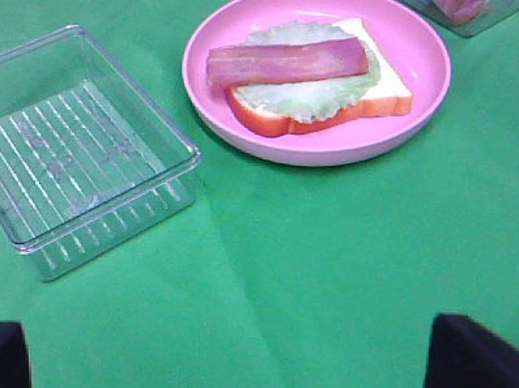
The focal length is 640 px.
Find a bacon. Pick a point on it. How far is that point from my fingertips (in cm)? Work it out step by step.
Where the fingertips would meet: pixel (224, 362), depth ~ 12.1 cm
Bacon: pixel (234, 65), depth ~ 50.6 cm
Forward = object depth - fingertip depth = 50.6 - 12.1 = 38.5 cm
Right of the fingertips ~ 0.8 cm
Down from the fingertips ~ -13.2 cm
Straight-line distance = sqrt(forward**2 + right**2 + down**2) = sqrt(38.5**2 + 0.8**2 + (-13.2)**2) = 40.7 cm
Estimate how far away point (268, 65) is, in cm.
50.2
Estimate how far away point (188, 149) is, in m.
0.437
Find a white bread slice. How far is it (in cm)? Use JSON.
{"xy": [388, 97], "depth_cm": 49.5}
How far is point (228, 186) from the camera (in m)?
0.474
